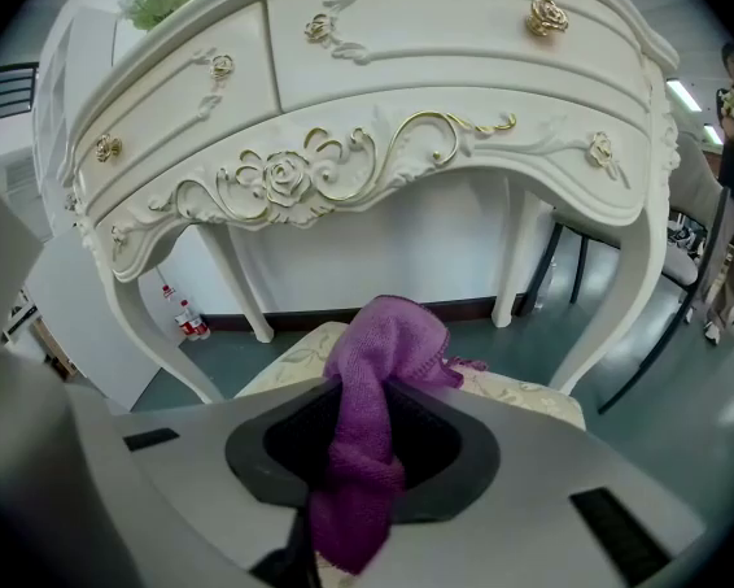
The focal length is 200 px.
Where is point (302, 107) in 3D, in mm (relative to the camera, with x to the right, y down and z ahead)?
(-46, -134, 102)

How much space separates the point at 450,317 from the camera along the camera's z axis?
73.1 cm

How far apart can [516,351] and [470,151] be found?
2.451ft

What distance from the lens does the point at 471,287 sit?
0.671 metres

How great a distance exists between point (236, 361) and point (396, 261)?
78.5cm

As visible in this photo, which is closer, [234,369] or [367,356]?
[367,356]

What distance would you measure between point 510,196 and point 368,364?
60.8 centimetres

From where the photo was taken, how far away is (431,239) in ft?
1.894

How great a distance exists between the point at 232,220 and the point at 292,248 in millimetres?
494

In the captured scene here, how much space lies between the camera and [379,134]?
0.352 feet

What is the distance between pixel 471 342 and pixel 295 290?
0.684 m

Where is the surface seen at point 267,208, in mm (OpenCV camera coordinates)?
(-81, -69, 139)

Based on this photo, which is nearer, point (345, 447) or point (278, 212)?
point (345, 447)

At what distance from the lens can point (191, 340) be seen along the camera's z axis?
2.744ft

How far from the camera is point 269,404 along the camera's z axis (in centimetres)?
7.1

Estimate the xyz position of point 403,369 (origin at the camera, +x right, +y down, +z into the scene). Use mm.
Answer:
(21, 43, 107)

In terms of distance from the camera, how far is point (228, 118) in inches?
4.00

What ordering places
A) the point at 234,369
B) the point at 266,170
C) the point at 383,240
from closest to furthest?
the point at 266,170, the point at 383,240, the point at 234,369

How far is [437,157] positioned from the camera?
4.37 inches

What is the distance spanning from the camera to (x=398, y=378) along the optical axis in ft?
0.340

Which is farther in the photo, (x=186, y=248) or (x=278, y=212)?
(x=186, y=248)

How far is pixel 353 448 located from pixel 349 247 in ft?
1.855

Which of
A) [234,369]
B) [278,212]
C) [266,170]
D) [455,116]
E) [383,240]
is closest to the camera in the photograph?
[455,116]
